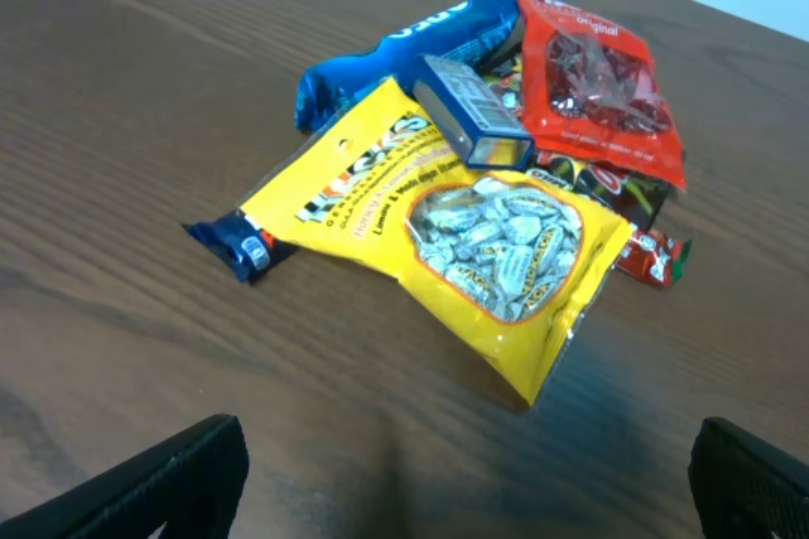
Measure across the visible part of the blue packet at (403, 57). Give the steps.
Physical span ≈ 3.1 cm
Edges: (393, 33), (414, 83)
Apparent span = √((414 - 393)² + (83 - 33)²) = 54 px
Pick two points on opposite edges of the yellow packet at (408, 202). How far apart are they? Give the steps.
Physical span ≈ 15.4 cm
Edges: (316, 143), (581, 313)
Apparent span = √((581 - 316)² + (313 - 143)²) = 315 px
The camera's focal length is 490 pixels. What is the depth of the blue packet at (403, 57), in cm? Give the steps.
Depth = focal length · physical span / apparent span = 490 · 3.1 / 54 = 28.1 cm
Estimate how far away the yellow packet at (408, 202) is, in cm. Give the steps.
Depth = focal length · physical span / apparent span = 490 · 15.4 / 315 = 24.0 cm
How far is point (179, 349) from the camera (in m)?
0.203
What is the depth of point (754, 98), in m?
0.410
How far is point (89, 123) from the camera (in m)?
0.265
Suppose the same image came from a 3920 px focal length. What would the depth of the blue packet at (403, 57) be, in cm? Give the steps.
Depth = focal length · physical span / apparent span = 3920 · 3.1 / 54 = 225.0 cm
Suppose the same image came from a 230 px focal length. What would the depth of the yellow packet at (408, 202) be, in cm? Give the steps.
Depth = focal length · physical span / apparent span = 230 · 15.4 / 315 = 11.2 cm
